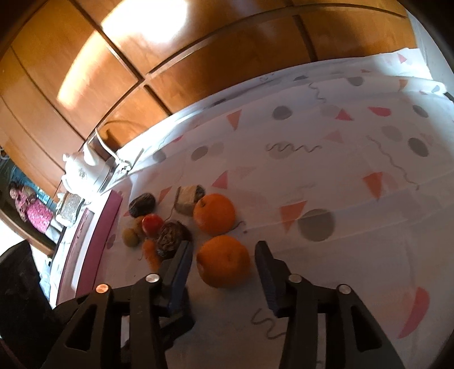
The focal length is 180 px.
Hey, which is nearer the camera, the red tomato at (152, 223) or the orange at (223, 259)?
The orange.
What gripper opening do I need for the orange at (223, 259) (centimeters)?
~3.9 centimeters.
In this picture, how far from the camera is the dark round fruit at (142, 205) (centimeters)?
~22.6 centimeters.
